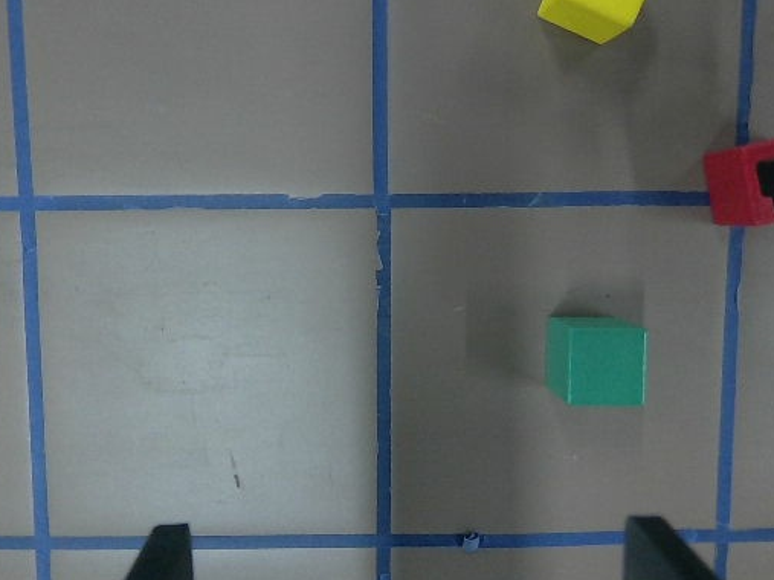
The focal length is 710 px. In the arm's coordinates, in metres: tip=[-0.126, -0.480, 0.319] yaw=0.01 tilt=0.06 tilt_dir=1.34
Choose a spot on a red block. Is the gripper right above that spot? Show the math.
Red block: at (738, 203)
Spot straight below the gripper: (362, 340)
Error right in the image ≈ 0.238 m
Error up in the image ≈ 0.087 m
Image right, in the arm's axes = (cos(yaw), sin(yaw)) = (cos(0.01), sin(0.01)) = (1.000, 0.010)
Image up, in the arm's axes = (-sin(yaw), cos(yaw)) = (-0.010, 1.000)
Move = error right × image right + error up × image up = 0.238 × (1.000, 0.010) + 0.087 × (-0.010, 1.000) = (0.237, 0.089) m
Goal = tip + move = (-0.126, -0.480) + (0.237, 0.089) = (0.111, -0.391) m
Length of the move = √(0.237² + 0.089²) = 0.253 m
Lined up (within 0.02 m)? 0.253 ≥ 0.02, so no
